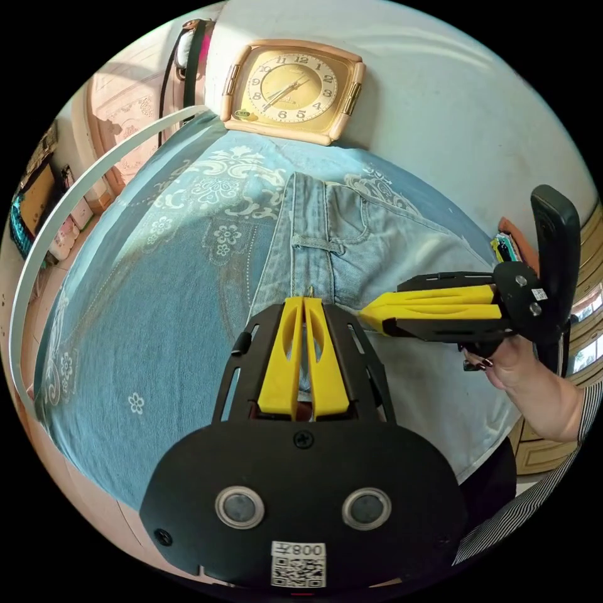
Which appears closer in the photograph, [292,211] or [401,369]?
[401,369]

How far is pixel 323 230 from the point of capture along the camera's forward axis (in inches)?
10.80

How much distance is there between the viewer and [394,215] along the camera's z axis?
391 mm

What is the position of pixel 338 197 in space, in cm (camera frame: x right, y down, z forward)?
(6.6, -21.5, 30.9)

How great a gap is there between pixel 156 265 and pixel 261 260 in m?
0.16

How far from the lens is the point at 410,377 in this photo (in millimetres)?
224

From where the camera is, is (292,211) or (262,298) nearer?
(262,298)

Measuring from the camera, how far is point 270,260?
0.25m

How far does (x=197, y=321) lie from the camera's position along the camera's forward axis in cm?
19.6

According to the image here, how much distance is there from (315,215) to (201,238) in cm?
19.1

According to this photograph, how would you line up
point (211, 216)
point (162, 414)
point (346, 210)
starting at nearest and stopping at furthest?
point (162, 414)
point (211, 216)
point (346, 210)

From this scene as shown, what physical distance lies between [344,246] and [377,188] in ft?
1.05

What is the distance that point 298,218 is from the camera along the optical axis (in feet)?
0.91

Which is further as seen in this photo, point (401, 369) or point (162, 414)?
point (401, 369)

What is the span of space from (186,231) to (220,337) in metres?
0.19

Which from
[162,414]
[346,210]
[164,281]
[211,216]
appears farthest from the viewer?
[346,210]

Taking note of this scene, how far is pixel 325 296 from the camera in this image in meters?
0.23

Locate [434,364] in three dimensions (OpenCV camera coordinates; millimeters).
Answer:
(217, 98, 240)

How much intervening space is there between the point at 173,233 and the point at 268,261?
172mm

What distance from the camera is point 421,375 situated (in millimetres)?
228

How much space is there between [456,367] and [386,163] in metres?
0.77

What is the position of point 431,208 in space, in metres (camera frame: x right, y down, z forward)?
(0.471, -0.361, 0.497)

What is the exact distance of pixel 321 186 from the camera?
0.983ft
